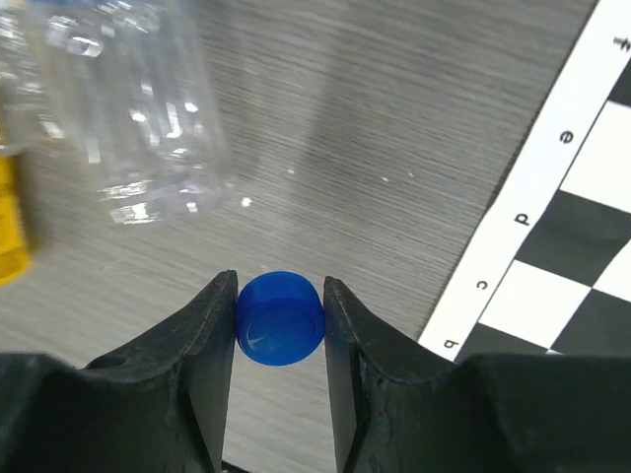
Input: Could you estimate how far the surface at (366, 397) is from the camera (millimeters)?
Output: 69
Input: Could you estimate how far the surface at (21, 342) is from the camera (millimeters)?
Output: 291
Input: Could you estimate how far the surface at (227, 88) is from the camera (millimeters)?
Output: 199
